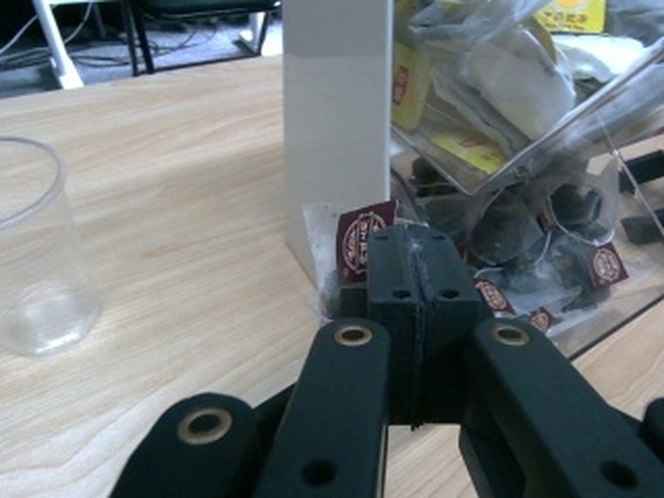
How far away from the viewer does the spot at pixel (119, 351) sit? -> Approx. 247mm.
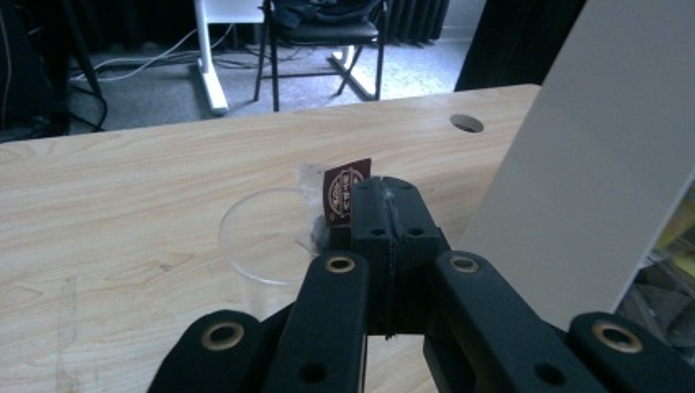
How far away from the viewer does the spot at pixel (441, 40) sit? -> Approx. 2501mm.
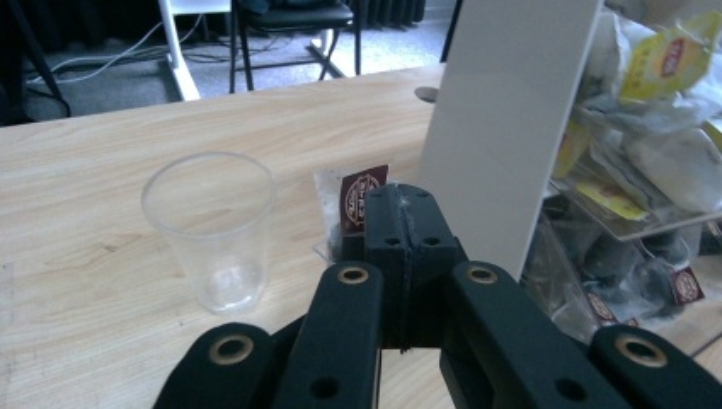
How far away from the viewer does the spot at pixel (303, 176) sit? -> Approx. 362mm.
